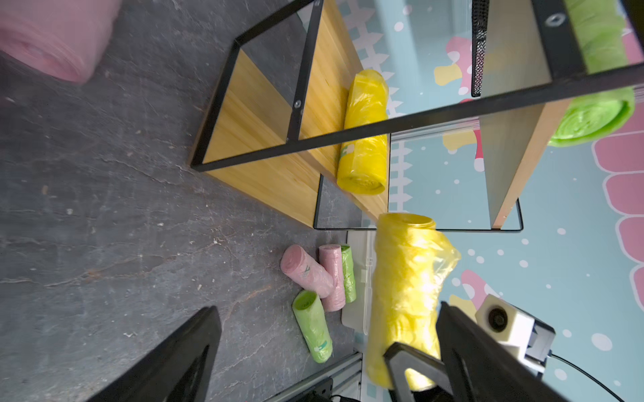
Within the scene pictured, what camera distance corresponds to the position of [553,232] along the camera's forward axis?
59.4 centimetres

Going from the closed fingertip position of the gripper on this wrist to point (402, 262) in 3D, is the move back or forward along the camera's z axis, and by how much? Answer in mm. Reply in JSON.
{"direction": "forward", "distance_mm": 76}

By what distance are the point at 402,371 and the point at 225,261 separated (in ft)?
0.831

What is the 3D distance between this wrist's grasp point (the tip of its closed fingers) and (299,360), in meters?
0.442

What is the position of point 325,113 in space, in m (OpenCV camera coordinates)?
(0.001, -0.081, 0.238)

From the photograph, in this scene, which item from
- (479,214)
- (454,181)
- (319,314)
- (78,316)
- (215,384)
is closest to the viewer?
(78,316)

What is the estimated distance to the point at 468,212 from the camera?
707 mm

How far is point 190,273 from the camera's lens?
27.8 centimetres

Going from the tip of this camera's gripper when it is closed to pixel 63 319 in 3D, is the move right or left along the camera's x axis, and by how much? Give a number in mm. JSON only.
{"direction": "left", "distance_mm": 218}

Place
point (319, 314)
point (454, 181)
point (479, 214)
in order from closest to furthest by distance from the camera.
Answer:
point (319, 314)
point (479, 214)
point (454, 181)

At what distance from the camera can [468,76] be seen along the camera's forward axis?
64.7 cm

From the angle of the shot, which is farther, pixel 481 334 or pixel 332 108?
pixel 332 108

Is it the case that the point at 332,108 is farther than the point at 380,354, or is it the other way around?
the point at 332,108

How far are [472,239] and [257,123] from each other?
67.7 cm

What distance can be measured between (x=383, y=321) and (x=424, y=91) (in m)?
0.725

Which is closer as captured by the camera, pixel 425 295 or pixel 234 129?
pixel 425 295

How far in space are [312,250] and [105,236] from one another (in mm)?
358

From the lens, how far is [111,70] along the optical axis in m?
0.223

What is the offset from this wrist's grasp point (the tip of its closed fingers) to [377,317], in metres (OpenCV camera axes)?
(0.043, 0.043, 0.087)

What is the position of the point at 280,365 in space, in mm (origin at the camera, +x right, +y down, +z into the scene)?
(-80, 287, 402)

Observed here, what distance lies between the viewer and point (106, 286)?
21.1 cm

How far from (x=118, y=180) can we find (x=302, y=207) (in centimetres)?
29.8

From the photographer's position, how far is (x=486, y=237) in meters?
0.662

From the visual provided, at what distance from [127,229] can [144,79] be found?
6.03 inches

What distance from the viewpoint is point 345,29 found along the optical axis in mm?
296

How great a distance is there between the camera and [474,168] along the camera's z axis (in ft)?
2.436

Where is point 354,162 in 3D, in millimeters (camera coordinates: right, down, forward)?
(29, -31, 227)
